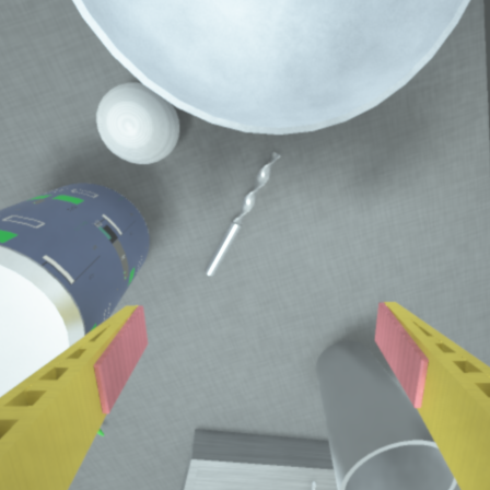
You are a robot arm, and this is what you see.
TCP to the can at (20, 288), side/vertical/depth components? Roughly is fine.
Answer:
Left 3in; up 1in; back 0in
TCP to the drill bit at (238, 220), side/vertical/depth components? Roughly is fine.
Answer:
Left 1in; up 1in; forward 4in
TCP to the cup at (374, 428), side/vertical/depth components? Roughly is fine.
Answer:
Right 3in; down 4in; forward 1in
TCP to the ball at (138, 124), side/vertical/depth components? Roughly is fine.
Answer:
Left 2in; up 3in; forward 2in
TCP to the spot at (338, 132), side/vertical/depth components? Roughly is fine.
Answer:
Right 2in; up 3in; forward 4in
TCP to the spot at (336, 100), side/vertical/depth components? Roughly is fine.
Answer:
Right 2in; up 3in; forward 3in
up or down, end-effector frame, gripper line to the spot at (436, 117), how far
Roughly is fine.
Answer:
Up 3in
Please say whether the spot at (436, 117) lies to the right of the robot's hand.
Answer:
Yes
